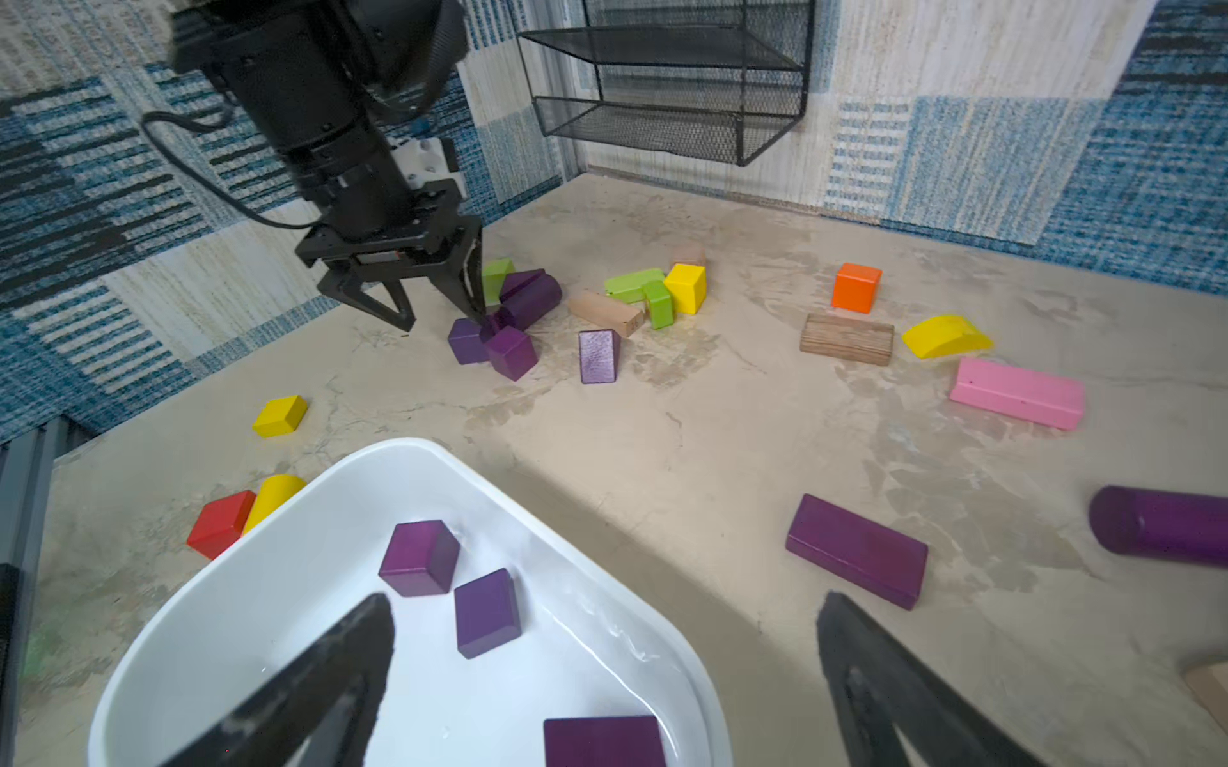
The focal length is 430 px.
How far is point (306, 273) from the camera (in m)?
0.571
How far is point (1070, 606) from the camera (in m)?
0.199
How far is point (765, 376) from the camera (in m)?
0.330
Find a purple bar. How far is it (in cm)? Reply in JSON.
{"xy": [872, 555], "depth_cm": 21.4}
